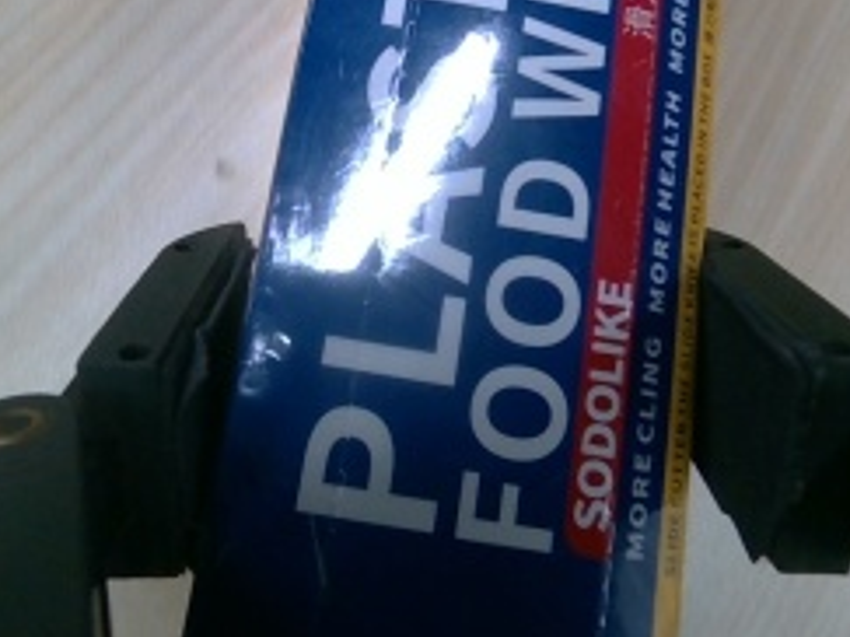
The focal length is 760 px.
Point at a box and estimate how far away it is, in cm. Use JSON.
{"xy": [452, 495], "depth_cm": 7.2}
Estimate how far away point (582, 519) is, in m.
0.072
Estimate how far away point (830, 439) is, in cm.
6.6
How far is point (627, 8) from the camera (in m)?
0.083
